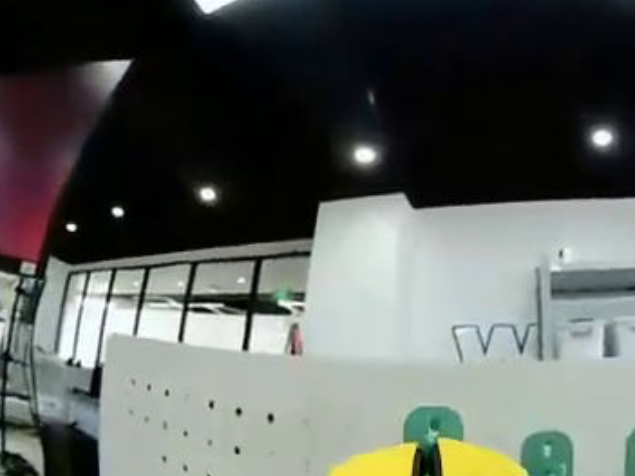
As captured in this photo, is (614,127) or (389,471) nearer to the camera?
(389,471)

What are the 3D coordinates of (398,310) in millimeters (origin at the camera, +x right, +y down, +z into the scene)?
(551, 497, 2547)

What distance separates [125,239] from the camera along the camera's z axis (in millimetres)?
5306

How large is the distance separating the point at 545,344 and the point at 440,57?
1.804m

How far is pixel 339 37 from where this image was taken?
2.174 meters

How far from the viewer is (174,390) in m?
0.259

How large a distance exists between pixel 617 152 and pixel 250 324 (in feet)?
12.204

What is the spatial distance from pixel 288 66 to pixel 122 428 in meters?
2.555

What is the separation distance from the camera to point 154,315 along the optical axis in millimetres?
4773

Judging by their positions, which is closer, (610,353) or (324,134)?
(610,353)

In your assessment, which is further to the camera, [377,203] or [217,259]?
[217,259]

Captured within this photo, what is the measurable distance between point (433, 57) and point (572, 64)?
0.881 metres

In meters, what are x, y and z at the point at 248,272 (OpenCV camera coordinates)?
(-0.772, 0.365, 4.199)

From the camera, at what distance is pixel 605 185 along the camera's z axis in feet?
7.684

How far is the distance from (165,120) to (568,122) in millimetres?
3235

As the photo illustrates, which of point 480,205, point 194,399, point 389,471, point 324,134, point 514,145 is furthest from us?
point 324,134

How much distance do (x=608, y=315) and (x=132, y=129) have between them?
424.5 cm

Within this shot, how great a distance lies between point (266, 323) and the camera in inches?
148.54

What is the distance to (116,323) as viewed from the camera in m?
5.108

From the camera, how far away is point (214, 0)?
148.1cm

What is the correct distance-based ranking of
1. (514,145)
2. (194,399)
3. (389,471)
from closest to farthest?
(389,471) → (194,399) → (514,145)

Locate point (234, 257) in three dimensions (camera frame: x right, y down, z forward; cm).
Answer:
(-98.9, 21.8, 444.0)

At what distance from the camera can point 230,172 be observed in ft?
11.792
